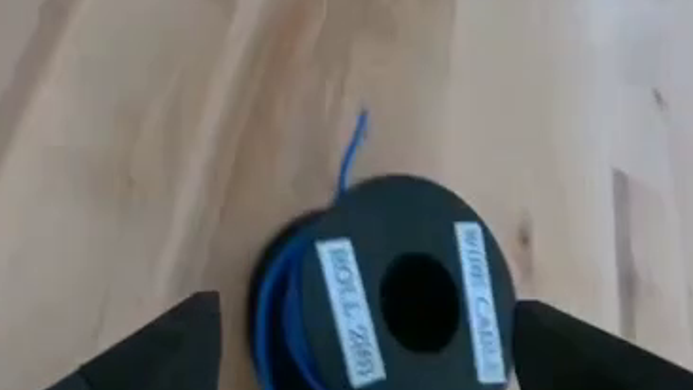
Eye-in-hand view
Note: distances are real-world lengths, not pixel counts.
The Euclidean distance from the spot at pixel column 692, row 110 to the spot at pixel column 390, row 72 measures 0.20 m.
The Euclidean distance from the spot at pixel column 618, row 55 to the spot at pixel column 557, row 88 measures 0.06 m.
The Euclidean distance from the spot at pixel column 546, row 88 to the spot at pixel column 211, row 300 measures 0.22 m.
